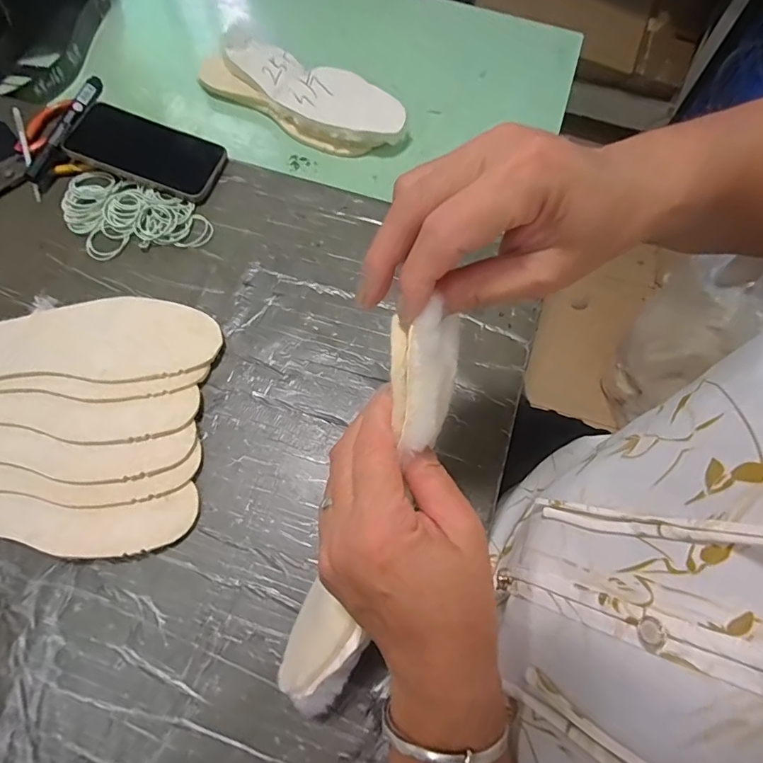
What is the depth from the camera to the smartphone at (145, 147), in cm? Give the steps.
Opposite edges: (75, 126), (218, 179)
Real size across the line of sight ≈ 16.7 cm
Size in pixels = sqrt((218 - 75)^2 + (179 - 126)^2) = 153 px
Focal length ≈ 470 px
Depth = focal length * real size / size in pixels = 470 * 16.7 / 153 = 51.3 cm
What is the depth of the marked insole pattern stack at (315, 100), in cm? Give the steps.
Opposite edges: (205, 58), (398, 142)
Real size across the line of sight ≈ 27.9 cm
Size in pixels = sqrt((398 - 205)^2 + (142 - 58)^2) = 210 px
Depth = focal length * real size / size in pixels = 470 * 27.9 / 210 = 62.4 cm
